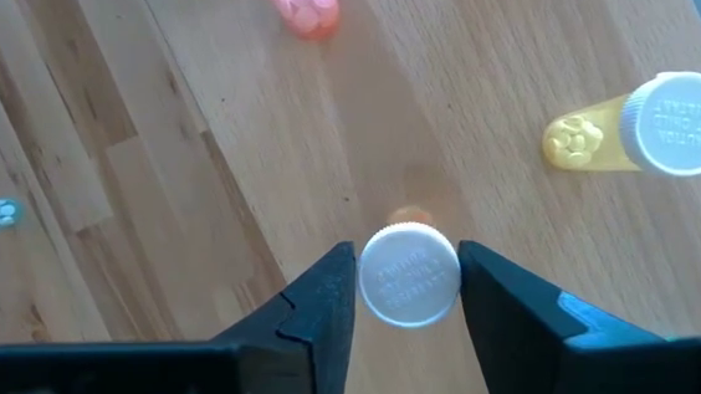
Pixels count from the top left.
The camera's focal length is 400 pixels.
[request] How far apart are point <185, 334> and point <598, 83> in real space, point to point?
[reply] 33 centimetres
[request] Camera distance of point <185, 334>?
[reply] 33 centimetres
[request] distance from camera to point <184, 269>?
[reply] 32 centimetres
